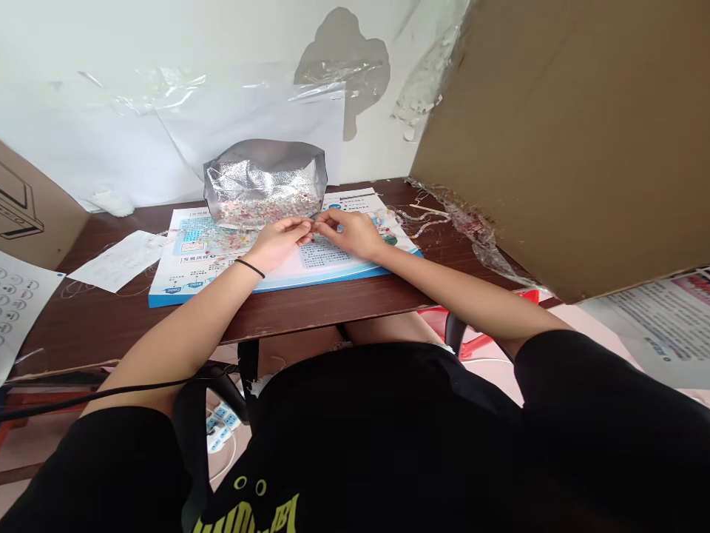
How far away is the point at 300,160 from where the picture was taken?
41.9cm

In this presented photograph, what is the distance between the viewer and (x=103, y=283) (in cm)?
31.0

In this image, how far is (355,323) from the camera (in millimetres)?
528

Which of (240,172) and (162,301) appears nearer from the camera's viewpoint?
(162,301)

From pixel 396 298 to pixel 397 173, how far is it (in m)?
0.404

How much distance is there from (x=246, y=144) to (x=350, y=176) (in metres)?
0.237

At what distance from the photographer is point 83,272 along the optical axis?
319mm

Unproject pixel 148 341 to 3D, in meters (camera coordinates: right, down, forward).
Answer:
(-0.210, 0.102, 0.211)

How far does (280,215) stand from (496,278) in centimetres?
38.9

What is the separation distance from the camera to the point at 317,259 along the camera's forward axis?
38.0 cm

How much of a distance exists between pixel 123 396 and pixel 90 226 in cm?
45.8

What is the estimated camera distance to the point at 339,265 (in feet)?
1.223

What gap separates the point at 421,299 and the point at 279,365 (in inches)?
12.00

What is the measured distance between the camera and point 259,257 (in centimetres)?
30.1

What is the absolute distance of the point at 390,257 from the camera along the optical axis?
33.9 centimetres

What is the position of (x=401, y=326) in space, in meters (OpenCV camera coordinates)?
(0.087, 0.156, 0.480)

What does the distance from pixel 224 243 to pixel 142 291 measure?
15.3cm

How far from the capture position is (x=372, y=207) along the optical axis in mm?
483

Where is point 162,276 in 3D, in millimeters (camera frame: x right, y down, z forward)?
(-298, 20, 325)
